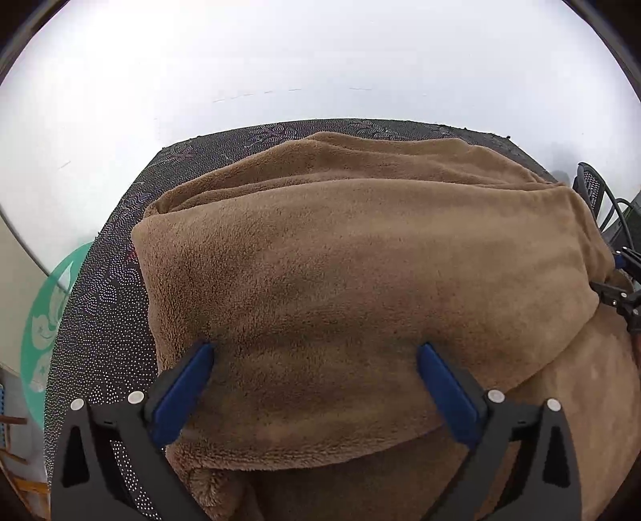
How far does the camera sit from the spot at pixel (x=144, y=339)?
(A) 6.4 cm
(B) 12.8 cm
B
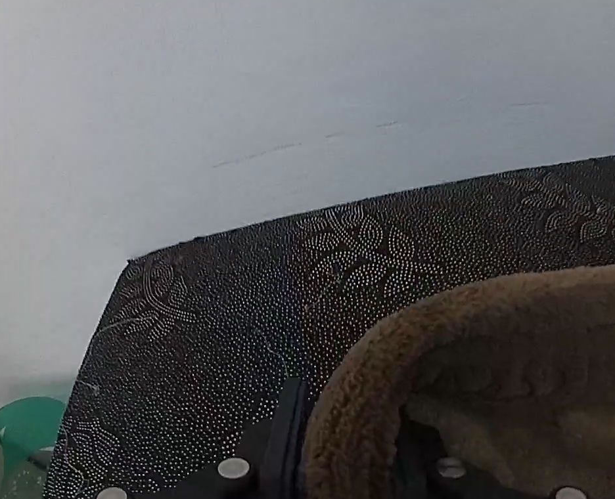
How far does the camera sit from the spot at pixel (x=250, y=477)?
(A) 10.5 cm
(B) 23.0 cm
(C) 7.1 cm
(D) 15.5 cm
C
